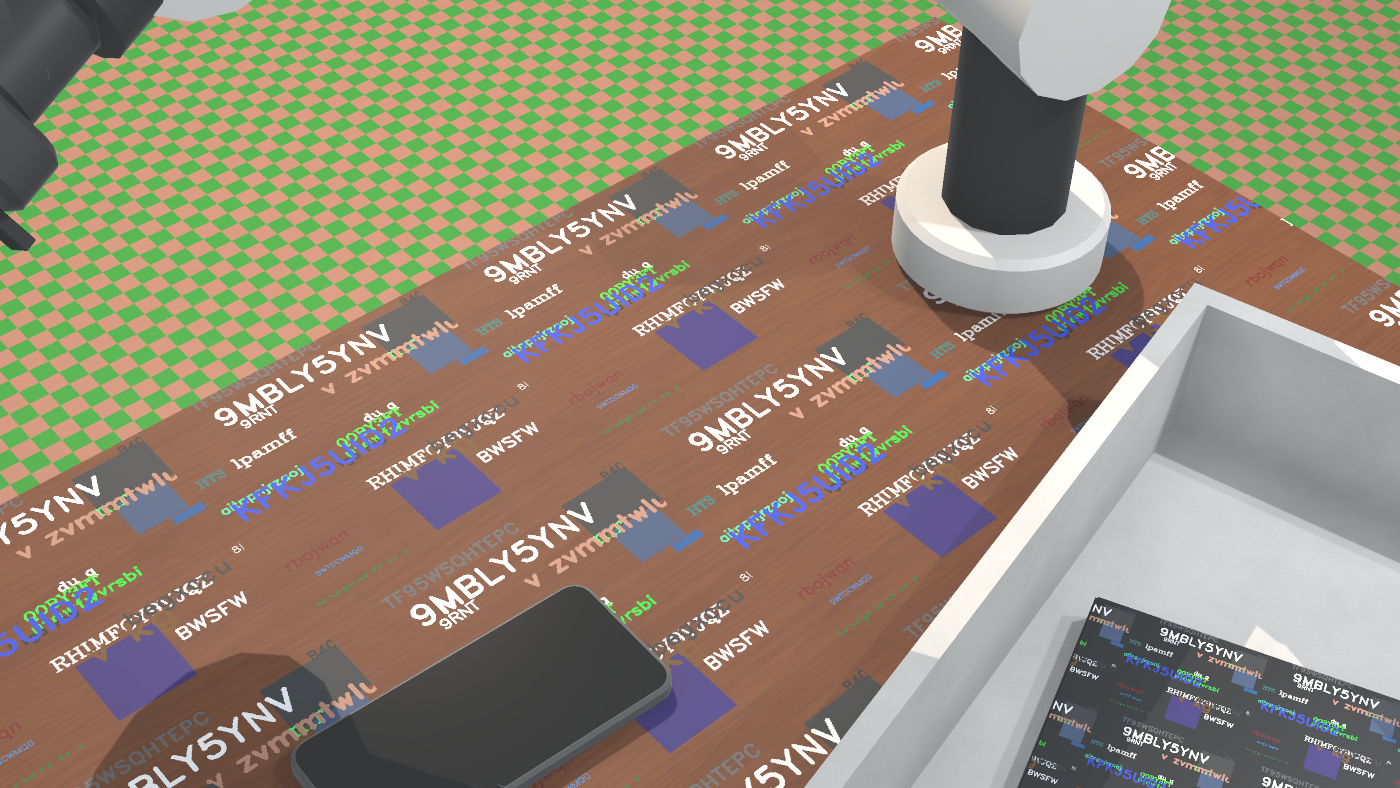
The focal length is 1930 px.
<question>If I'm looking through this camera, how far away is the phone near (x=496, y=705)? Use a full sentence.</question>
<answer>Relative to the camera, the phone near (x=496, y=705) sits at a depth of 76.5 cm.</answer>
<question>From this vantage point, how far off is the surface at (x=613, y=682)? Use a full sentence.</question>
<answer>The surface at (x=613, y=682) lies at roughly 77.4 cm from the camera.</answer>
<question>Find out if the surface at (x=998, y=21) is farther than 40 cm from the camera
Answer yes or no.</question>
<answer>yes</answer>
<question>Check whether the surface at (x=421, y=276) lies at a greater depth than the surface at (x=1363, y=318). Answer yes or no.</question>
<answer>yes</answer>
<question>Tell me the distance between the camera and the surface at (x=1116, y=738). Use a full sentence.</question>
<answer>The picture puts the surface at (x=1116, y=738) at a depth of 74.7 cm.</answer>
